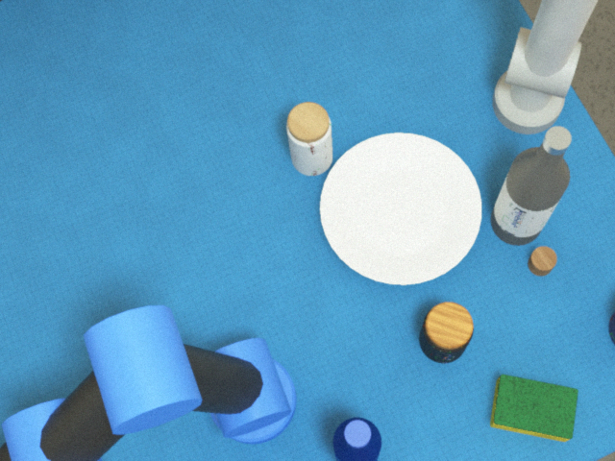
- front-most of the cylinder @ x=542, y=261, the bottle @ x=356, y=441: The bottle.
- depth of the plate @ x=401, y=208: 1.41 m.
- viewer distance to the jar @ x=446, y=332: 1.25 m.
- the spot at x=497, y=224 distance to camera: 1.36 m.
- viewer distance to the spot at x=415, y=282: 1.35 m.
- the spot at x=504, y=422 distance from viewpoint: 1.27 m.
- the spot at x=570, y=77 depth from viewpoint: 1.29 m.
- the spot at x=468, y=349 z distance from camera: 1.34 m.
